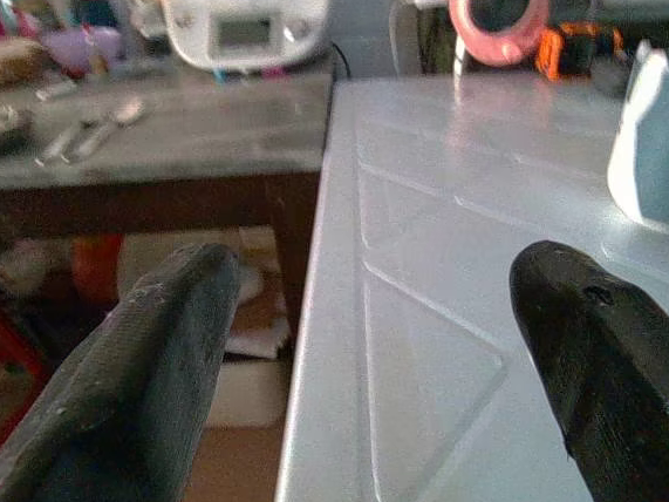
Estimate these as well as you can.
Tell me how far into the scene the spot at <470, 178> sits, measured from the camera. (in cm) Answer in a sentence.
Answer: The z-distance from the camera to the spot at <470, 178> is 37.6 cm.
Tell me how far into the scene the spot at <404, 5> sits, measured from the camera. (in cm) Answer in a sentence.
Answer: The z-distance from the camera to the spot at <404, 5> is 80.0 cm.
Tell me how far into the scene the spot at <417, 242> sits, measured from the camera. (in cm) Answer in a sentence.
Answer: The z-distance from the camera to the spot at <417, 242> is 29.6 cm.
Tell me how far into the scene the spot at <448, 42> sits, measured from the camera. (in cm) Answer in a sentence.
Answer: The z-distance from the camera to the spot at <448, 42> is 91.1 cm.
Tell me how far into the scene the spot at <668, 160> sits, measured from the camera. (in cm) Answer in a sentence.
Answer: The z-distance from the camera to the spot at <668, 160> is 26.3 cm.
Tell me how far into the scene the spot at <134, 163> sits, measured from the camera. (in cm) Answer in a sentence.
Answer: The z-distance from the camera to the spot at <134, 163> is 47.5 cm.
